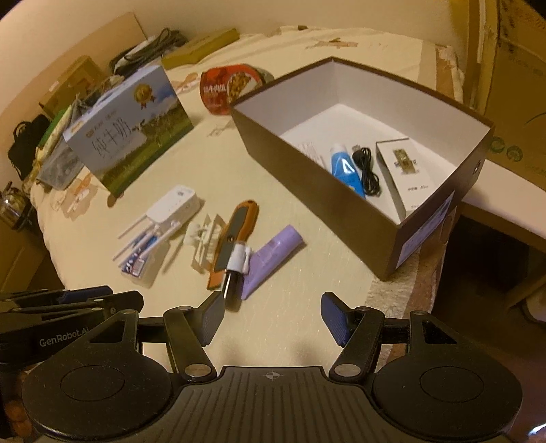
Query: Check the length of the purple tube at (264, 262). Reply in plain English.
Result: The length of the purple tube at (264, 262) is about 97 millimeters.
